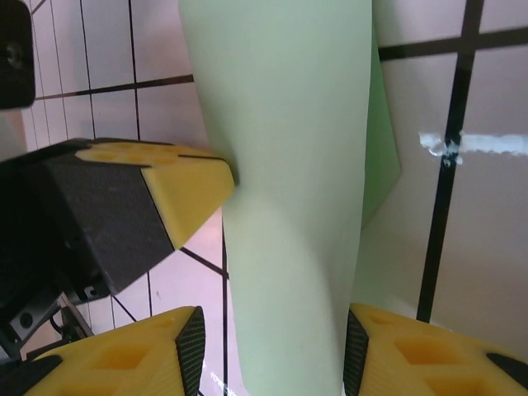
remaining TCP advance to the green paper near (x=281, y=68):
6.3 cm
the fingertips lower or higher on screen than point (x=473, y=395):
higher
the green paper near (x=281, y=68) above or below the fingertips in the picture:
above
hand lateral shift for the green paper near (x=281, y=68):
0.4 cm right
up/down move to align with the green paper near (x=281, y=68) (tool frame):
6.3 cm up
